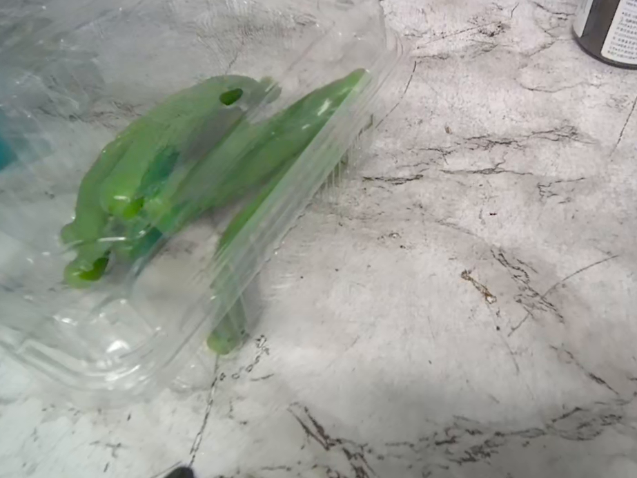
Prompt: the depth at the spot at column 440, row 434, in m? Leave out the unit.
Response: 0.158

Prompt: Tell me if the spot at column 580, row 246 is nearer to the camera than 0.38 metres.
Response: Yes

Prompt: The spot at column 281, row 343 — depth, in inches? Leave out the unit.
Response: 7.4

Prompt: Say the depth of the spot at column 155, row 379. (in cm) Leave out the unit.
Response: 18.8

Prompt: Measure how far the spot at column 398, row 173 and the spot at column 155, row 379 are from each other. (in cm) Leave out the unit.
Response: 13.2

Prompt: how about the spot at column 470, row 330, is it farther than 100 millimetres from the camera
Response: Yes

